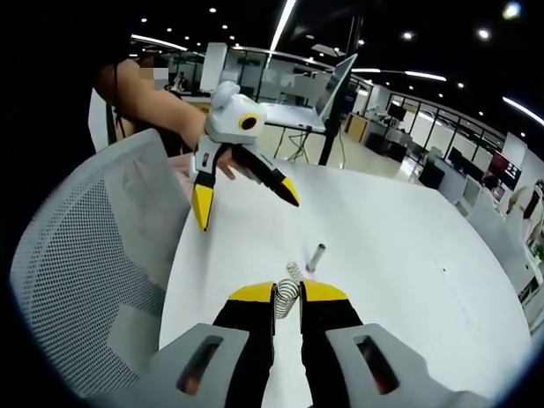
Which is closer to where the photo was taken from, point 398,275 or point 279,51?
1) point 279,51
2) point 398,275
2)
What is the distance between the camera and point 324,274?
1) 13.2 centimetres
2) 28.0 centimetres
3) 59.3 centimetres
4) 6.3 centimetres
2)
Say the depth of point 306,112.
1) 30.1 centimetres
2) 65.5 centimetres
2)
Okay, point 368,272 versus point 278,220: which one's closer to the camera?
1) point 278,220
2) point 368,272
2)
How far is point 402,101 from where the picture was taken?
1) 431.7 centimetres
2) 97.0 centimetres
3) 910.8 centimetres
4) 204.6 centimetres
1)
